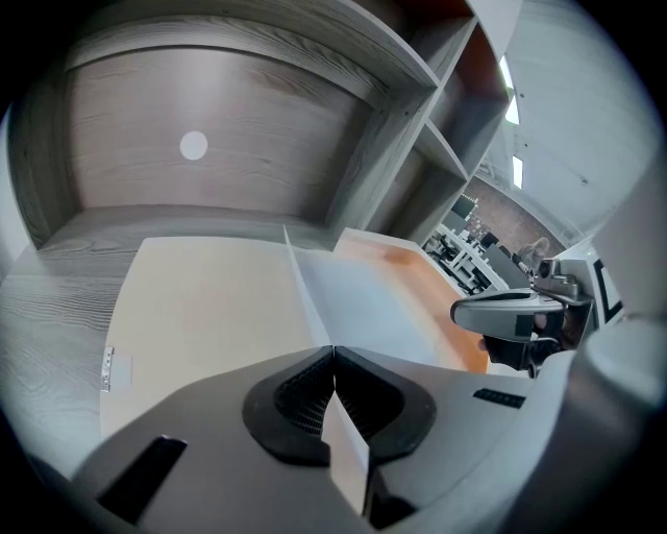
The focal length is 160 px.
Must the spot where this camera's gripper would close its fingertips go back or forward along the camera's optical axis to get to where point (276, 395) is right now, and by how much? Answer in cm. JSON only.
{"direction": "back", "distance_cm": 6.3}

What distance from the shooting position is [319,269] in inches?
9.59

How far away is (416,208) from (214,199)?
0.523 m

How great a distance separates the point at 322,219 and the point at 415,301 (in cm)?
28.6

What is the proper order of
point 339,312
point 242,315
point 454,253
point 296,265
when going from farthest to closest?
point 454,253 → point 296,265 → point 339,312 → point 242,315

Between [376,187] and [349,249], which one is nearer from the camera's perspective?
[376,187]

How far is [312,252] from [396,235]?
35.4 cm

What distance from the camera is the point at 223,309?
13.5cm

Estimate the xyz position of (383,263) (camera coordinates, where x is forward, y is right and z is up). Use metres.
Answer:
(0.346, 0.114, 0.009)

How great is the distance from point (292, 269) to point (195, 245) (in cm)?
13.7

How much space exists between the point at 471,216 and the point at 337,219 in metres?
2.402

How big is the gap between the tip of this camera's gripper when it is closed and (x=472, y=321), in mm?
121

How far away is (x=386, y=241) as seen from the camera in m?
0.308

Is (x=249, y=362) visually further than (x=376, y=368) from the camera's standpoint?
Yes

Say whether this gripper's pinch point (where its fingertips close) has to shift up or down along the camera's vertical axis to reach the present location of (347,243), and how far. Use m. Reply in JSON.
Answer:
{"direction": "up", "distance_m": 0.098}

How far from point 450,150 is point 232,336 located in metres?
0.440

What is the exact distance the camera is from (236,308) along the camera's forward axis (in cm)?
14.2

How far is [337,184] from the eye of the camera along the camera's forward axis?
0.336 m

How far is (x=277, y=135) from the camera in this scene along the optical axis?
0.725ft

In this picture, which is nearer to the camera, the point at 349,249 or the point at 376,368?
the point at 376,368

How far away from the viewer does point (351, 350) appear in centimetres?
9.9

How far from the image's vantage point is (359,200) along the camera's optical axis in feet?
0.939

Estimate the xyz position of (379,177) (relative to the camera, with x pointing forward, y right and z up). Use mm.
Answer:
(241, 81, 153)

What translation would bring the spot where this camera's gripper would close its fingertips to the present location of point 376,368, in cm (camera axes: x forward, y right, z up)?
(-3.9, 1.5, 0.1)

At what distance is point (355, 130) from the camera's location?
25.9 centimetres

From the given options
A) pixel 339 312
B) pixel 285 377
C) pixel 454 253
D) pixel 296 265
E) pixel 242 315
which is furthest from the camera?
pixel 454 253

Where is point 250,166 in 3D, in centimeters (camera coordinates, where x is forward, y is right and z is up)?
(24.1, -15.0, 18.6)
